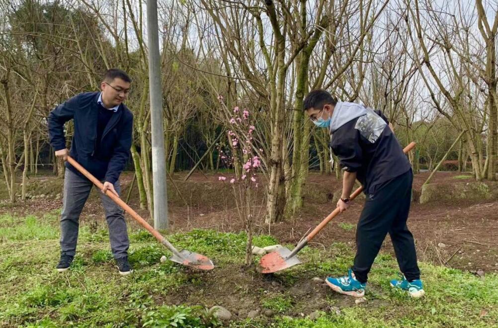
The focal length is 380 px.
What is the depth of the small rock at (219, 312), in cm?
263.5
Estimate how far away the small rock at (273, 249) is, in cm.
423.8
